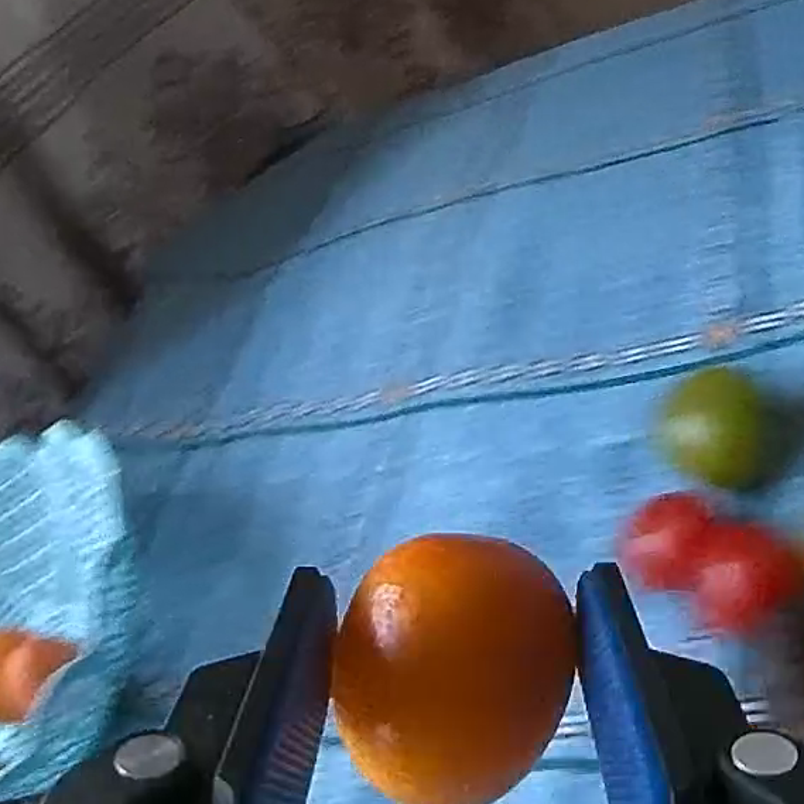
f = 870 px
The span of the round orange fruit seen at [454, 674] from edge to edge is 3cm.
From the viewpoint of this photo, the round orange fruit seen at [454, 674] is 11cm away.
